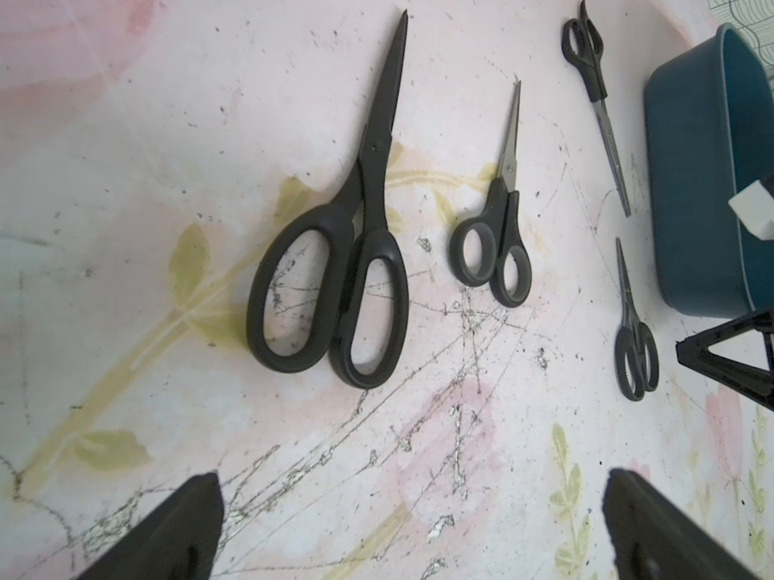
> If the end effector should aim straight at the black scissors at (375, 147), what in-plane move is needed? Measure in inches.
0.7 left; 1.9 up
